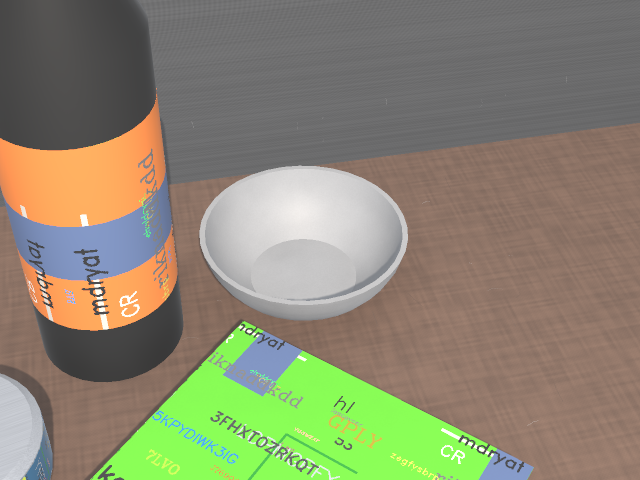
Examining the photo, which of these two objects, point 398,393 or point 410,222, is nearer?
point 398,393

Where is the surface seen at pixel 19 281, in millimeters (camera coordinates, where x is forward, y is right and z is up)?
(548, -173, -24)

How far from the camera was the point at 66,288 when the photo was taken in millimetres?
449

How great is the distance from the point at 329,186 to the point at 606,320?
0.177 meters

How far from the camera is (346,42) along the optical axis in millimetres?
831

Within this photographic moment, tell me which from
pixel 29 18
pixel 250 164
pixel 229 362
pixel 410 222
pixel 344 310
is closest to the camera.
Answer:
pixel 29 18

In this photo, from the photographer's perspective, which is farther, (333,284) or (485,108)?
(485,108)

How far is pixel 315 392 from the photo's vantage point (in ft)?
1.498

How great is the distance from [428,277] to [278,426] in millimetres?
155

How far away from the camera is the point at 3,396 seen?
44.3 centimetres

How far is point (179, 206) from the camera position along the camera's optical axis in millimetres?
600

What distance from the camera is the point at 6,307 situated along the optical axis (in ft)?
1.748

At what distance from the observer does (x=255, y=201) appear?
0.566 meters

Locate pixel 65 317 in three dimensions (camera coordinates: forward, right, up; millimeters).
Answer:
(464, -124, -38)

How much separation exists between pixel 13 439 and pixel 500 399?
9.41 inches

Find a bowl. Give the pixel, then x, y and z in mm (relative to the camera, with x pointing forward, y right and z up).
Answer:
(303, 241), at (571, -10, -1)

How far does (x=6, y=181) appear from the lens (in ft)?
1.374

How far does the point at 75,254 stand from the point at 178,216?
0.532 feet
